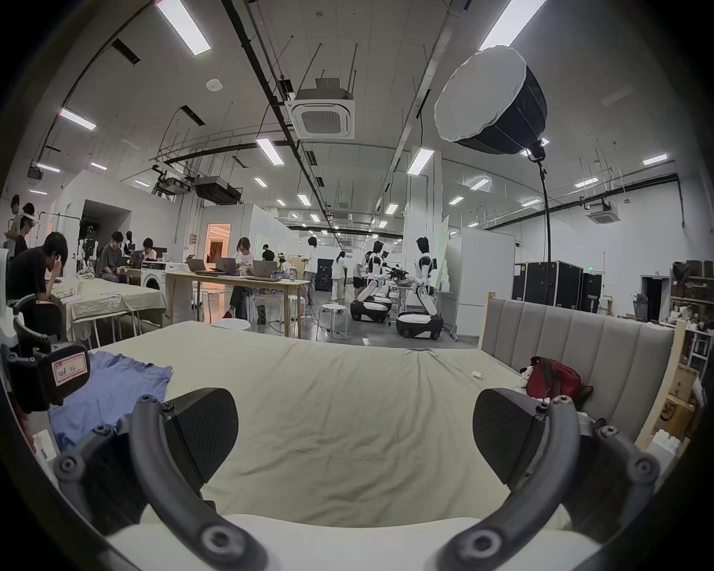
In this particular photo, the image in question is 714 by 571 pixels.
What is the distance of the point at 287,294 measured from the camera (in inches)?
77.14

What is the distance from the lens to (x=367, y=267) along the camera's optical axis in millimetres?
4043

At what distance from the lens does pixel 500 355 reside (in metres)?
0.96

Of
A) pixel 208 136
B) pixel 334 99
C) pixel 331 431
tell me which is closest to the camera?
pixel 331 431

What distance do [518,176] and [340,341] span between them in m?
8.02

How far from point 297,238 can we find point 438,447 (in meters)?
8.57

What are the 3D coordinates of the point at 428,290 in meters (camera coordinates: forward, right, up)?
(3.130, 1.091, -0.079)

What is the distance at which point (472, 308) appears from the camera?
117.54 inches

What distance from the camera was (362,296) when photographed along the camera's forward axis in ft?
13.04

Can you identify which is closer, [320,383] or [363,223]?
[320,383]

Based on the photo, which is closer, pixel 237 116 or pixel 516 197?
pixel 237 116

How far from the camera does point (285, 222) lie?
8120 mm

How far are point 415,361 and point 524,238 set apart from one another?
313.12 inches

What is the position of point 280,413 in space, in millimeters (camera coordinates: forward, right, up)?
(503, -215, -362)

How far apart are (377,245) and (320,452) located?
12.646 ft

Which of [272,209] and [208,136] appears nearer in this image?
[208,136]

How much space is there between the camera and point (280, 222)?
8.02 m

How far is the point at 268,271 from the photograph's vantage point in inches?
86.70

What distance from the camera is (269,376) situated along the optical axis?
0.71 m

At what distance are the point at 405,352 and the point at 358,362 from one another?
31.4cm

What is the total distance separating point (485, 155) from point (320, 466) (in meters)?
7.54

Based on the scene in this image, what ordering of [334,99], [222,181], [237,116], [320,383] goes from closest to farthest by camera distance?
[320,383] < [334,99] < [237,116] < [222,181]

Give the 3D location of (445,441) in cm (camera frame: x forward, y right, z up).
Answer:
(42.2, 23.1, -40.7)
